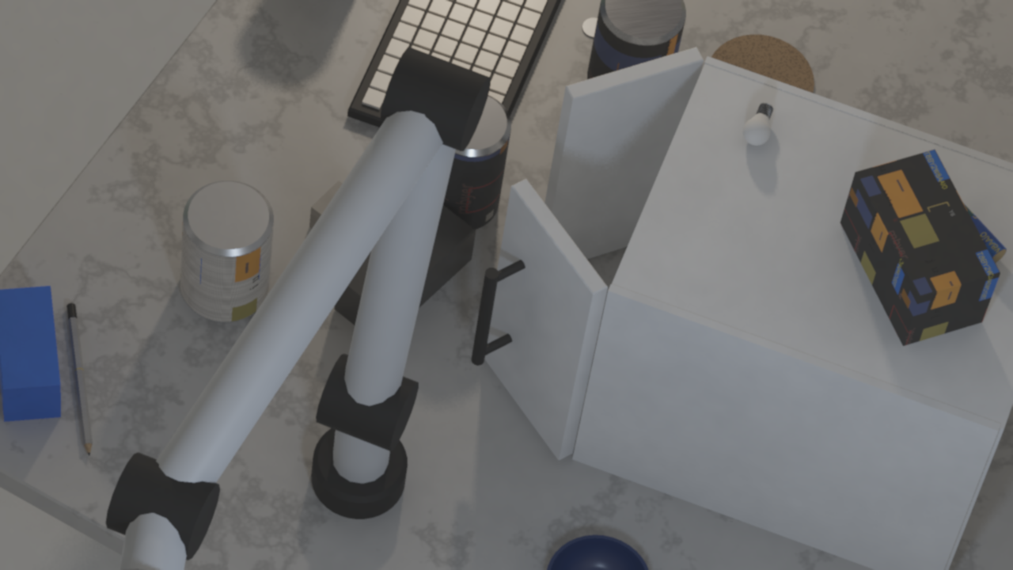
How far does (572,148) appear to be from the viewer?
3154 millimetres

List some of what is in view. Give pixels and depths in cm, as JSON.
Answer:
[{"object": "block", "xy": [28, 355], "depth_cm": 316.2}, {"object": "bulb", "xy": [759, 126], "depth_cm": 306.6}]

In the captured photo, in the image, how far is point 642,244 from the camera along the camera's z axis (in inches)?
119.02

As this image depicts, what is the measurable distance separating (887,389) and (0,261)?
1.378 m

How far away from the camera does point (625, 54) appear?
333.2 cm

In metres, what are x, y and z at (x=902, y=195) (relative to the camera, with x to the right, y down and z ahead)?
(0.302, -0.068, 2.981)

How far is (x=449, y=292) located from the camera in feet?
10.803

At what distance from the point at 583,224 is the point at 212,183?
0.314 metres

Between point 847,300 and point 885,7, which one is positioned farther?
point 885,7

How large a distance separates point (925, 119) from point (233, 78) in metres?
0.606

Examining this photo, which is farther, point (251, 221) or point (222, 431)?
point (251, 221)

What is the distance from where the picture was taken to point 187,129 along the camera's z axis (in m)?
3.356

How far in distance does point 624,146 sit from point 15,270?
52.2 centimetres

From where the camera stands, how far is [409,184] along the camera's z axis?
284.0 centimetres

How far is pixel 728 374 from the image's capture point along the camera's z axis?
3.032 m

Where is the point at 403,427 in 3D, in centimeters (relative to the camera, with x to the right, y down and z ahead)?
(-8.2, 11.2, 309.3)

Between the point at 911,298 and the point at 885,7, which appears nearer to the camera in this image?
the point at 911,298

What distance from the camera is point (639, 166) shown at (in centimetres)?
322.4
